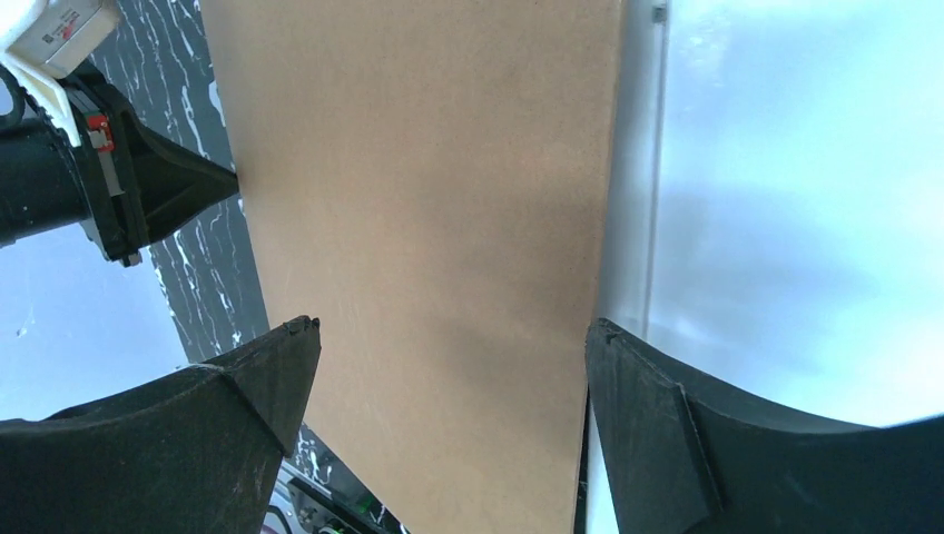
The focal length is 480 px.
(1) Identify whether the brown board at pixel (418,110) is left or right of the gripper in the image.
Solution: left
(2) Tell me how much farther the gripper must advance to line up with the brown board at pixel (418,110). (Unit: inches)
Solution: 3.8
